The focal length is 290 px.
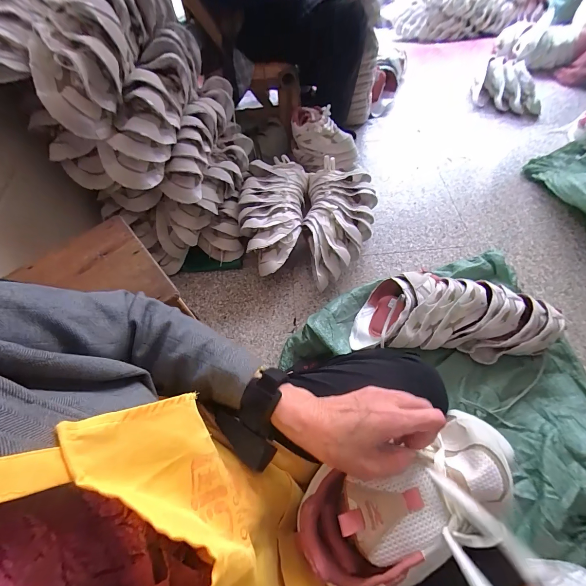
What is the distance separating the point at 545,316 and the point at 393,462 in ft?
1.938

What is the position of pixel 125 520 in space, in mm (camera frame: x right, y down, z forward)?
(-92, 125, 162)

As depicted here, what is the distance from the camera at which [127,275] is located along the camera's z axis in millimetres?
423

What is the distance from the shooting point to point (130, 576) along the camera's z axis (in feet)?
0.507

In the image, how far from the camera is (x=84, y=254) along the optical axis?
0.453 m

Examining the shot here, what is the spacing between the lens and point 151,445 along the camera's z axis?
0.197m

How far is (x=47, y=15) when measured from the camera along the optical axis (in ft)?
1.489

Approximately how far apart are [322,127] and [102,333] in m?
0.823

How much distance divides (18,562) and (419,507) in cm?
28.7

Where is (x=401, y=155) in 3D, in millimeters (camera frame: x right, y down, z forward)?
(392, -495, 1059)

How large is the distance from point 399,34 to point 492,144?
70.7 cm

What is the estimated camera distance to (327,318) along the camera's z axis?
28.31 inches

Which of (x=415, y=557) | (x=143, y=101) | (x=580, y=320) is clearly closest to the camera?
(x=415, y=557)

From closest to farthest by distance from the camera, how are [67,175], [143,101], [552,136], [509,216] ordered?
[143,101], [67,175], [509,216], [552,136]

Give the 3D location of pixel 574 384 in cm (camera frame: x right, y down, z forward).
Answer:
(62.5, 20.4, 65.3)

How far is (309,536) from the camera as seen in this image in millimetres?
276

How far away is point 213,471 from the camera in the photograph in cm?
23.4

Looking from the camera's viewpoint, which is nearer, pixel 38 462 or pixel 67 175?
pixel 38 462

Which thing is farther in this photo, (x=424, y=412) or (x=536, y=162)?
(x=536, y=162)

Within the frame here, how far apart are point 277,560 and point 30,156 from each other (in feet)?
2.492

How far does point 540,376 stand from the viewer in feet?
2.141

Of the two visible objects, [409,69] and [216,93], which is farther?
[409,69]

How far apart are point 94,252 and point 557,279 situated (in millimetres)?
1052
